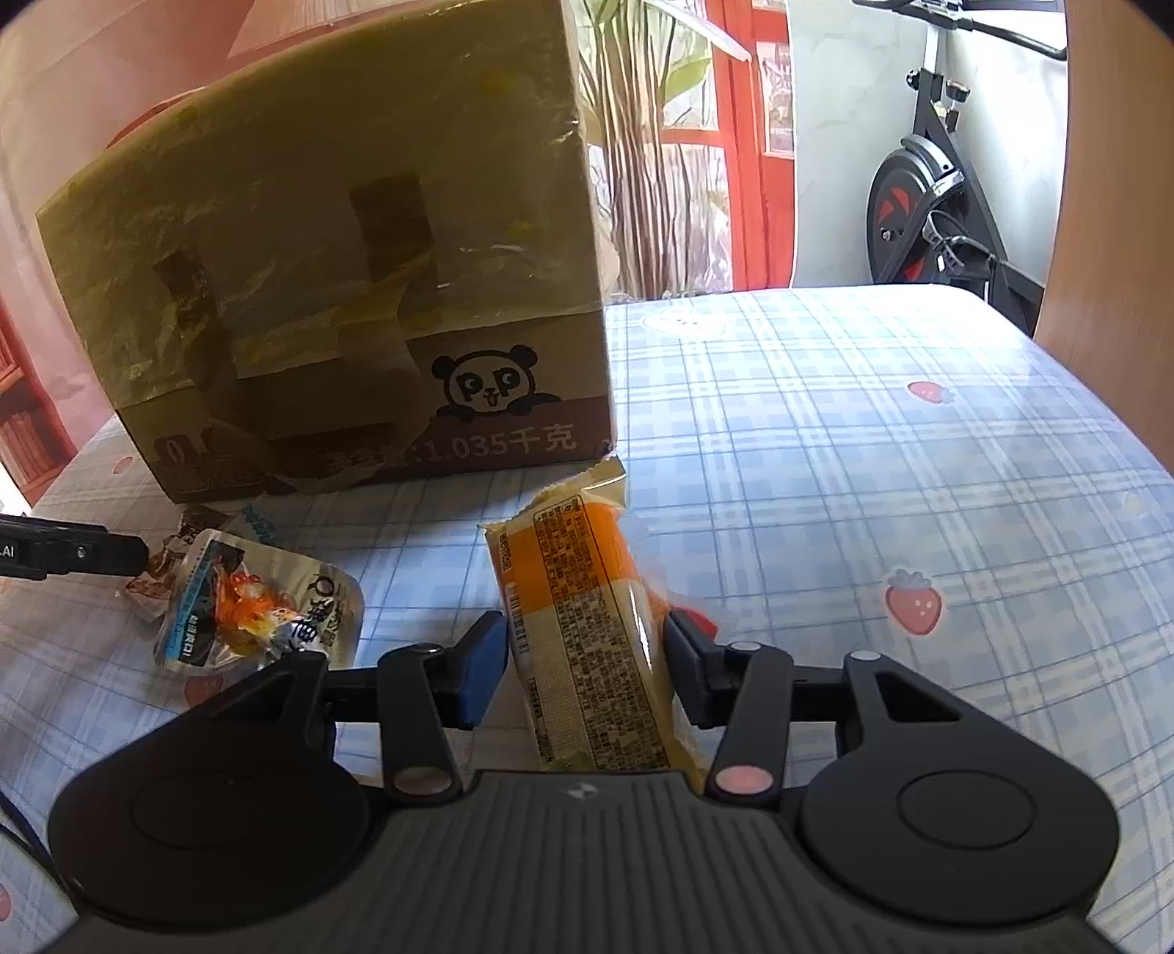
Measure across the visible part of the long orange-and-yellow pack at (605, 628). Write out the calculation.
True size ≈ 3.6 cm
Edges: (515, 650), (666, 614)
Size in the image = √((666 - 515)² + (650 - 614)²) = 155 px
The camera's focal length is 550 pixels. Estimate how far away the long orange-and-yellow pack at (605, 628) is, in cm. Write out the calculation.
Distance = focal length · true size / size in the image = 550 · 3.6 / 155 = 12.8 cm
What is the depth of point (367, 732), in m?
0.166
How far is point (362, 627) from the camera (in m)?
0.211
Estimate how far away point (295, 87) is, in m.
0.147
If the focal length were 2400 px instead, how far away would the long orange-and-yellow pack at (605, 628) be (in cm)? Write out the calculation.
Distance = focal length · true size / size in the image = 2400 · 3.6 / 155 = 55.7 cm
